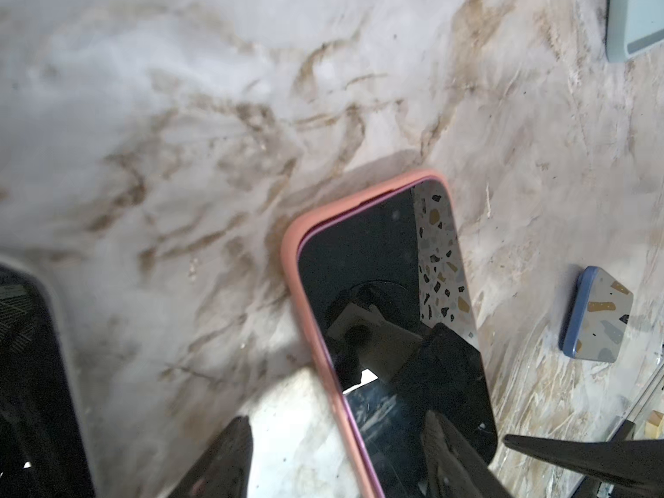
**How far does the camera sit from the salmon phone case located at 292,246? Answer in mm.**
94

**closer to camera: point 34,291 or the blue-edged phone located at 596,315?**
point 34,291

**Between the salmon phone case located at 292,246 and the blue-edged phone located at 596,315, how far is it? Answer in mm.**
276

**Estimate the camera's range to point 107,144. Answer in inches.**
2.9

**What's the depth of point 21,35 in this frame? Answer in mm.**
65

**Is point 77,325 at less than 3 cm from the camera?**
no

